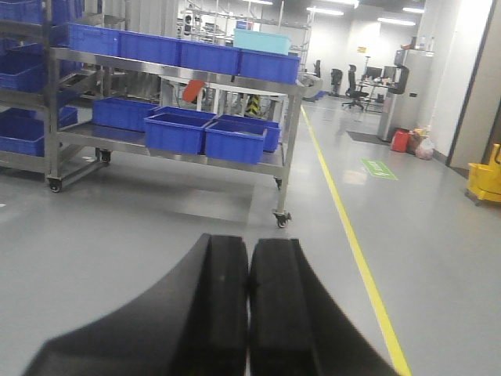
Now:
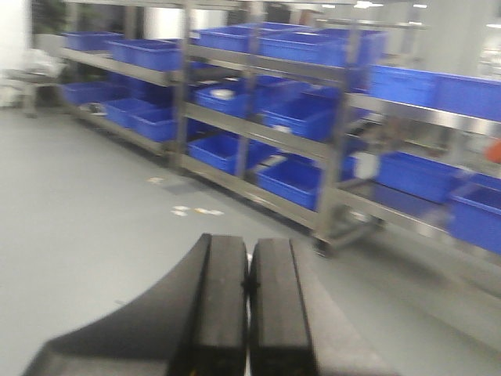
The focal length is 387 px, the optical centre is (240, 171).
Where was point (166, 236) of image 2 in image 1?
[115, 222]
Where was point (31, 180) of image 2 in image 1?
out of view
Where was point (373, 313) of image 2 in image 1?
hidden
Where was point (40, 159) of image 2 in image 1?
out of view
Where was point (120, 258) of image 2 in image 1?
[70, 245]
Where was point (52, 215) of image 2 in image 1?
out of view
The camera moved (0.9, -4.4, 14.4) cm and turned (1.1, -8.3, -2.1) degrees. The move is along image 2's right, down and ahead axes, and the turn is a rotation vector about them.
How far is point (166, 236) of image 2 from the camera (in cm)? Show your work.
Same point in image 1: (115, 222)
Lens distortion: small
Corrected for the turn = (115, 222) rotated by (-1.1, 8.3, 2.1) degrees = (172, 224)
Disparity in y = 224 - 236 = -12 px
Pixels from centre = 224 - 171 = 53 px
Depth = (focal length · move down - pixels from centre · move ahead) / disparity = (387 · (-4.4) - 53 · 14.4) / (-12) = (-1702.8 - 763.2) / (-12) = -2466 / (-12) = 205.5 cm
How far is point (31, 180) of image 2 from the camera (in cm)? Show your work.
Same point in image 1: out of view, so can't triangulate
Estimated depth ≈ 254.8 cm
